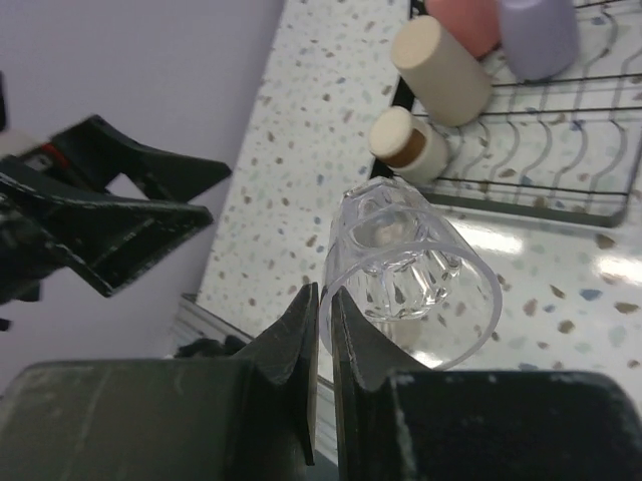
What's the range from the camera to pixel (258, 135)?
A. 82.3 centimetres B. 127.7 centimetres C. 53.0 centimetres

A

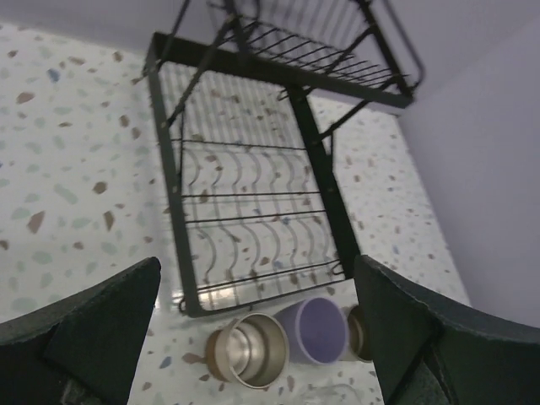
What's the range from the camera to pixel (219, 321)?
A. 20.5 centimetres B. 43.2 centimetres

B

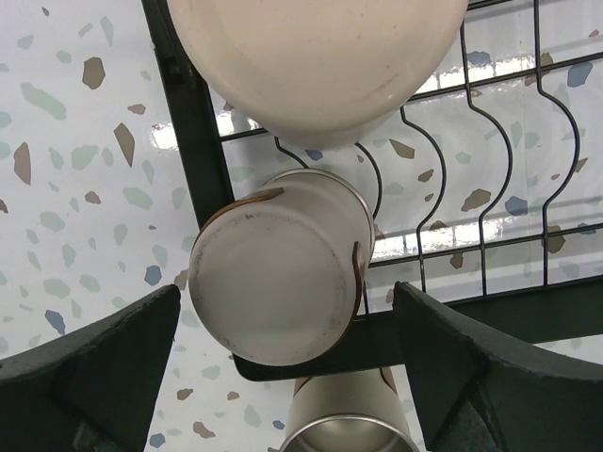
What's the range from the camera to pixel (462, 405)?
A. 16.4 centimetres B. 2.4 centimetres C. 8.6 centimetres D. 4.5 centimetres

C

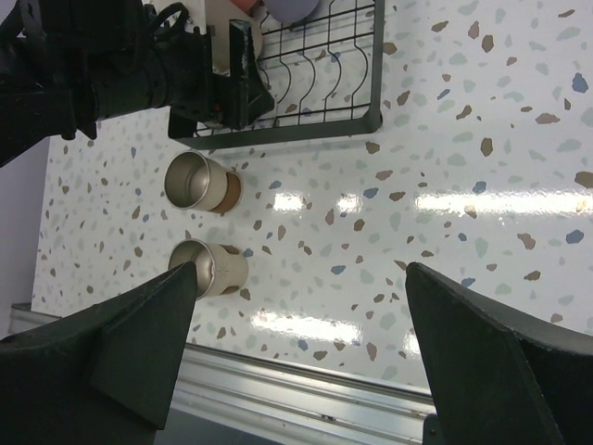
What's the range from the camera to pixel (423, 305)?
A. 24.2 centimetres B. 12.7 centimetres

B

